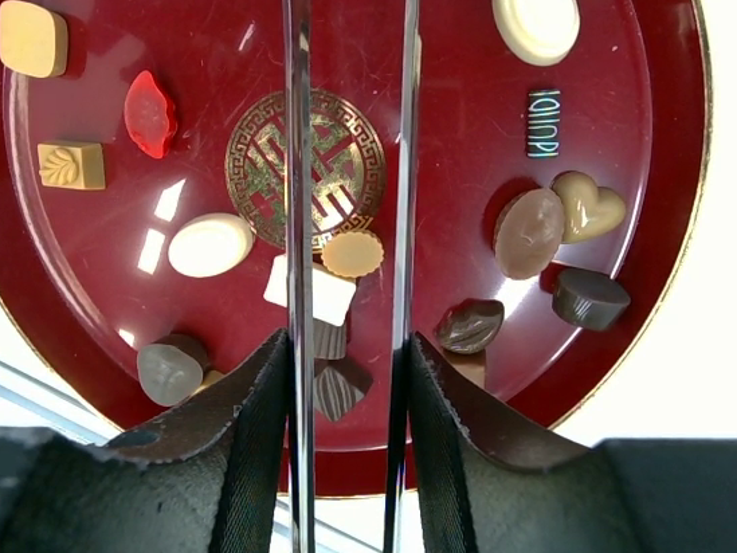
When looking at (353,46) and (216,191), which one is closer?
(353,46)

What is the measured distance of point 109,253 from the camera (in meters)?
0.246

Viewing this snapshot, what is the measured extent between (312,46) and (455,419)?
0.173 m

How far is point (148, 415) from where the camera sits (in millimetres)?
257

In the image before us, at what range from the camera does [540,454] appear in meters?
0.068

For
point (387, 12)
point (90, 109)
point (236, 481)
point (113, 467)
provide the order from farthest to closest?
point (90, 109), point (387, 12), point (236, 481), point (113, 467)

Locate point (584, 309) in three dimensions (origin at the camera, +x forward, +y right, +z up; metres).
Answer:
(0.206, 0.084, -0.013)

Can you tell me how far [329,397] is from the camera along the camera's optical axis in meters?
0.240

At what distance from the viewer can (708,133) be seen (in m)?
0.182

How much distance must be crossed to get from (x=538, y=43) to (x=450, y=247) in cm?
8.5

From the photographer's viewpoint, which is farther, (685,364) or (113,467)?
(685,364)

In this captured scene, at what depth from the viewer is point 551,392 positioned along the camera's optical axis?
0.231 metres

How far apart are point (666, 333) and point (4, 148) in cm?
30.8

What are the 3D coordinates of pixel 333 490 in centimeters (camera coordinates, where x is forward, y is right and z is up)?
(25.1, -1.7, -10.3)

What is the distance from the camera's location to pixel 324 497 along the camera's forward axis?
0.250 metres

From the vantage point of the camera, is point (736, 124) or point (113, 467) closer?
point (113, 467)

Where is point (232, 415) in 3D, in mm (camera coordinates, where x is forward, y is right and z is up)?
(85, -22, -23)

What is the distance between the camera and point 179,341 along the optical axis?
0.244 m

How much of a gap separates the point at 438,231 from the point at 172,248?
116mm

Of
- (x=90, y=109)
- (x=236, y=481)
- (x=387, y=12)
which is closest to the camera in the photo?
(x=236, y=481)

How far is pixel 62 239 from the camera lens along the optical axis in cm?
24.6

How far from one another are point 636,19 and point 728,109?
0.051 metres

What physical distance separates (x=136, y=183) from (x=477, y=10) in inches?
6.33
